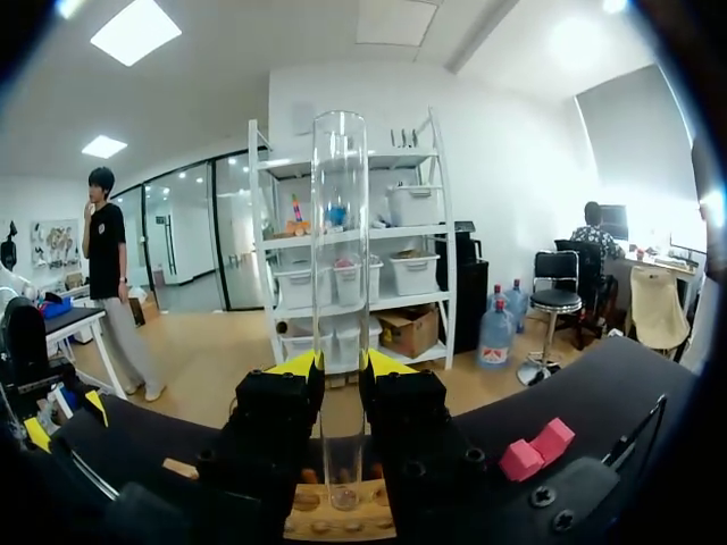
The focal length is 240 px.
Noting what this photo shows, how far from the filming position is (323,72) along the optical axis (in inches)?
62.68

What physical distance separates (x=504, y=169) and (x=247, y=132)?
323.1cm

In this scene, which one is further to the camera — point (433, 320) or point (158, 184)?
point (158, 184)

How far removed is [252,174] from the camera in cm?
125.2

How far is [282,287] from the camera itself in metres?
1.32

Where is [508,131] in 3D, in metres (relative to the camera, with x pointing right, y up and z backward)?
(1.529, 1.274, -1.656)

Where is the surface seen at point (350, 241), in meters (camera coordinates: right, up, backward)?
(0.001, 0.010, -0.100)

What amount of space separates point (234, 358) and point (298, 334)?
0.95m

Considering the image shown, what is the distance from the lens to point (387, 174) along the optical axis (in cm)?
173.1

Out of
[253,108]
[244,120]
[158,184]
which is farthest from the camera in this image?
[158,184]

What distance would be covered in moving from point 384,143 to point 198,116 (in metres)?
2.46

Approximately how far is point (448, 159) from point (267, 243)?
1.55 m

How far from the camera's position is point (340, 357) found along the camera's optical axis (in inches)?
3.73

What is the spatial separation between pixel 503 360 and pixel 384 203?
1454mm

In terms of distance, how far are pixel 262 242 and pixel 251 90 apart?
1991 mm

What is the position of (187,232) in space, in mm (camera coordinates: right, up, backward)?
(-2636, 524, -3293)

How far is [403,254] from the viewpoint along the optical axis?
1.58 meters

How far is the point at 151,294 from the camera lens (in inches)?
121.01

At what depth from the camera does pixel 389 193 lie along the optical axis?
1.47 metres

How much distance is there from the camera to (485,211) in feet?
5.88

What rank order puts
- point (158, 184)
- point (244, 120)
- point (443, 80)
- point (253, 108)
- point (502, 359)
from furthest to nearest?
point (158, 184) > point (244, 120) > point (253, 108) > point (443, 80) > point (502, 359)
